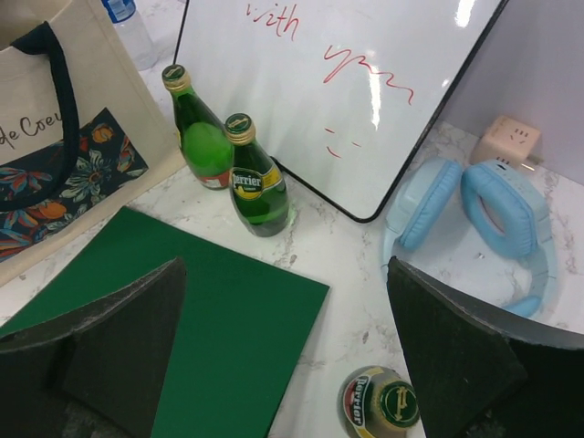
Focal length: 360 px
The camera sees point (321, 246) at a depth of 18.3 inches.
The depth offset of point (468, 145) relative to point (244, 412) is 7.2 inches.
Between point (137, 181) and point (210, 296), the one that comes first in depth is point (210, 296).
The range from the camera to point (344, 52) is 16.3 inches.
The camera is separated from point (178, 213) by 20.1 inches.
